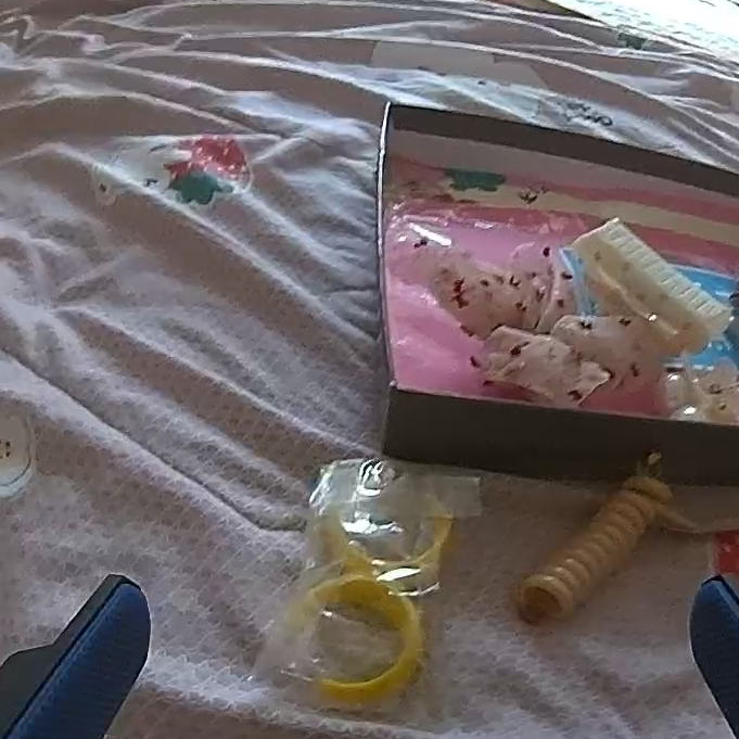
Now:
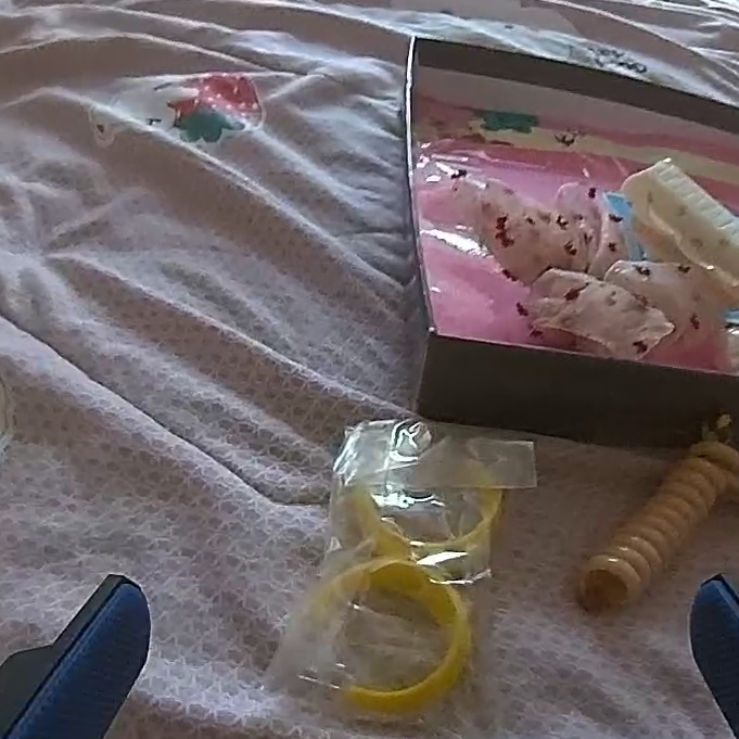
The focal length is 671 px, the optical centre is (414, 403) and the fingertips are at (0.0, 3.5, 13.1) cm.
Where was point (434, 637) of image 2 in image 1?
[392, 639]
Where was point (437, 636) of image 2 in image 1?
[394, 638]
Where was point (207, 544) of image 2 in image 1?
[205, 562]
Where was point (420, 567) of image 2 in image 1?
[381, 582]
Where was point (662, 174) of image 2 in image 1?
[610, 233]
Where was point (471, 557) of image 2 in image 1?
[423, 573]
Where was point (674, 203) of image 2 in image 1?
[619, 260]
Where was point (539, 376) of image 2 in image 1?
[489, 422]
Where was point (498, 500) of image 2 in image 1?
[448, 527]
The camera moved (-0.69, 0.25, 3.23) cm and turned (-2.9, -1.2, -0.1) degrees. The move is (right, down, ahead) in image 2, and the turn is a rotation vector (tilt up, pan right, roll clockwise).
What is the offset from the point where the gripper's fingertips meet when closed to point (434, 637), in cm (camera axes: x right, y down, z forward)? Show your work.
Match in image 1: (392, 639)
Lens distortion: too large to triangulate
Depth ≈ 14.3 cm
Right of the camera ≈ 0.4 cm
Down from the camera ≈ 5.2 cm
From the fingertips = (right, down, depth) - fingertips = (0.4, 5.2, 14.3) - (0.0, 3.5, 13.1) = (0.4, 1.7, 1.2) cm
Is that point where the fingertips would close? no
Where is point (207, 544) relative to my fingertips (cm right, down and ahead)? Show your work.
Match in image 1: (205, 562)
Lens distortion: too large to triangulate
Depth ≈ 15.5 cm
Right of the camera ≈ -5.0 cm
Down from the camera ≈ 3.4 cm
From the fingertips = (right, down, depth) - fingertips = (-5.0, 3.4, 15.5) - (0.0, 3.5, 13.1) = (-5.0, -0.1, 2.4) cm
Is that point where the fingertips would close? no
